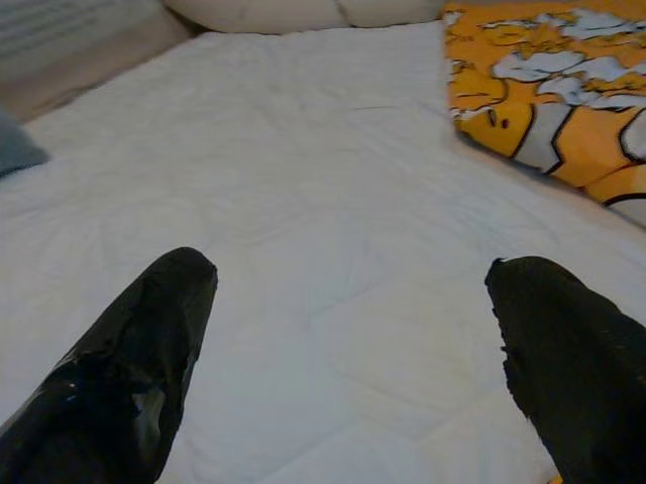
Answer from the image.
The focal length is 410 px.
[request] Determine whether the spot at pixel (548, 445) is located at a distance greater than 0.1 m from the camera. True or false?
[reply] false
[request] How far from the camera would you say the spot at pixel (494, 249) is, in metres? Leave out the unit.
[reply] 0.378
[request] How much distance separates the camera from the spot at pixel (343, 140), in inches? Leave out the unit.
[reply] 22.7
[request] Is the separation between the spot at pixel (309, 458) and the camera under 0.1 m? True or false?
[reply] false
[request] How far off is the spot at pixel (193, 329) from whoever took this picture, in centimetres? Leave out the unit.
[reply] 8.6
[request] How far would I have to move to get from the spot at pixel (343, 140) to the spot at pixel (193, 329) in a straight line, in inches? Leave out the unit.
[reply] 20.4
